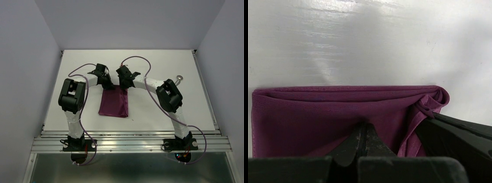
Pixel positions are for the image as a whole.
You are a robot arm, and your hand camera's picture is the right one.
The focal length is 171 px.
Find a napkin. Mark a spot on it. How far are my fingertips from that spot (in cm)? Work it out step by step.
Where the fingertips would meet: at (365, 125), depth ≈ 14.9 cm
Napkin: at (310, 118), depth ≈ 11.3 cm
Forward = object depth − fingertip depth = 11.3 − 14.9 = -3.6 cm
Right of the fingertips ≈ -3.5 cm
Down from the fingertips ≈ -0.9 cm
Distance = √(forward² + right² + down²) = √((-3.6)² + (-3.5)² + (-0.9)²) = 5.1 cm
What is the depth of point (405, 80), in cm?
15.5
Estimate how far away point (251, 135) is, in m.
0.105
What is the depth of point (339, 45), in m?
0.107
